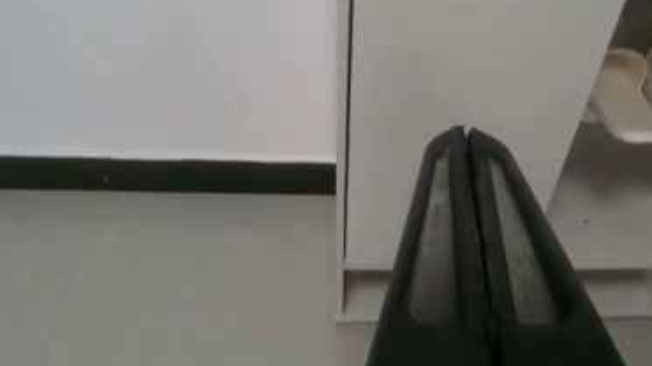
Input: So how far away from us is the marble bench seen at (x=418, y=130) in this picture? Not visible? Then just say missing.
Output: missing
Input: Find the floor and give the pixel. Not visible? Then just say missing.
Output: (x=88, y=324)
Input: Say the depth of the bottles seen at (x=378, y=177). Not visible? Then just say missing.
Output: missing
